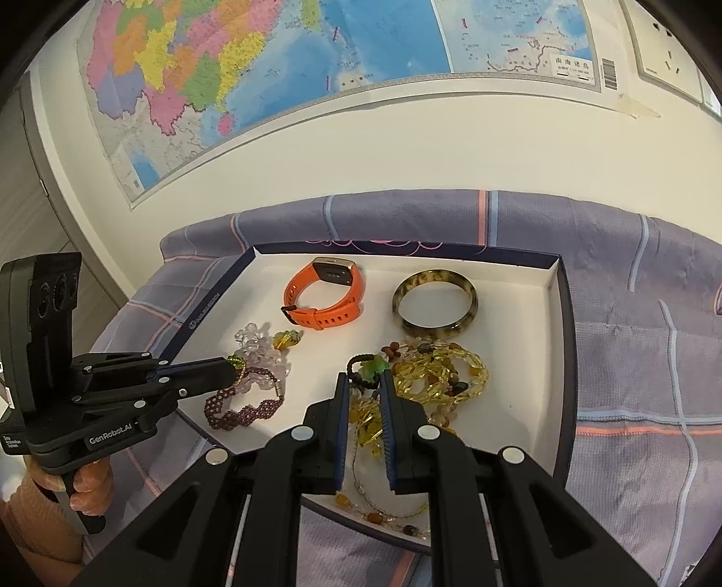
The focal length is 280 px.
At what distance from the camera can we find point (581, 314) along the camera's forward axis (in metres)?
0.152

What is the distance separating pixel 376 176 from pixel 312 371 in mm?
203

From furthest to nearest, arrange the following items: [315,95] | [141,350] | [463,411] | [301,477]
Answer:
[141,350]
[315,95]
[463,411]
[301,477]

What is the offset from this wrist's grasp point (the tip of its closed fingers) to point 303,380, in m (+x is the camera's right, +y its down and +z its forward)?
(-0.042, 0.010, 0.054)

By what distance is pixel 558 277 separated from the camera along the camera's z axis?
0.153 metres

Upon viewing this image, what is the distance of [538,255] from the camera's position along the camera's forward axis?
16.3 centimetres

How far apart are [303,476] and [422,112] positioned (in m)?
0.266

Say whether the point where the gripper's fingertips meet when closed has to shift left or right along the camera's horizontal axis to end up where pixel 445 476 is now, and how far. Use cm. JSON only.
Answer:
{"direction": "right", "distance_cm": 2.0}

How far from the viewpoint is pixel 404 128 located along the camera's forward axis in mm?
213

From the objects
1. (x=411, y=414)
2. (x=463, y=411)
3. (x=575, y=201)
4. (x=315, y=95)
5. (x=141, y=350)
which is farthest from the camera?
(x=141, y=350)

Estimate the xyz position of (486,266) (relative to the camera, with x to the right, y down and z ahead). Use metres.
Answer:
(0.092, -0.034, 0.188)

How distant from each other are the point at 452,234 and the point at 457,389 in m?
0.161

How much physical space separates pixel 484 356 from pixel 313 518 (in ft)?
0.453

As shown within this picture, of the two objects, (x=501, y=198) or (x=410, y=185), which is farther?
(x=410, y=185)

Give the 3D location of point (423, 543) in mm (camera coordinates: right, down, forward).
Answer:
(24, 91, 79)

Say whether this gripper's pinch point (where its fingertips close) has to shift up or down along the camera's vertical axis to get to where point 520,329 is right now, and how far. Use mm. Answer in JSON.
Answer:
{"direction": "up", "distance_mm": 25}

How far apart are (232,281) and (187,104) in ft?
0.939

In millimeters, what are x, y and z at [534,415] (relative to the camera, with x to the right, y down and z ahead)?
(95, 57, 124)

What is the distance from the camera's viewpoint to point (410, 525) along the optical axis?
10.4cm

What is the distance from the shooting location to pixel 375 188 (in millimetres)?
272

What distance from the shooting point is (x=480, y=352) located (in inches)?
6.30

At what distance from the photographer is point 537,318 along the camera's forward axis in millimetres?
162

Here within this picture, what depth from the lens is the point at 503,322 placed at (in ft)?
0.552

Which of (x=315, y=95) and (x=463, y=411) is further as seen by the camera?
(x=315, y=95)

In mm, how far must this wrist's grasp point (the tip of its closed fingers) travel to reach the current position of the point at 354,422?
32

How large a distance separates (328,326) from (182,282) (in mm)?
291

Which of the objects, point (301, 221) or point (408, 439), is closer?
point (408, 439)
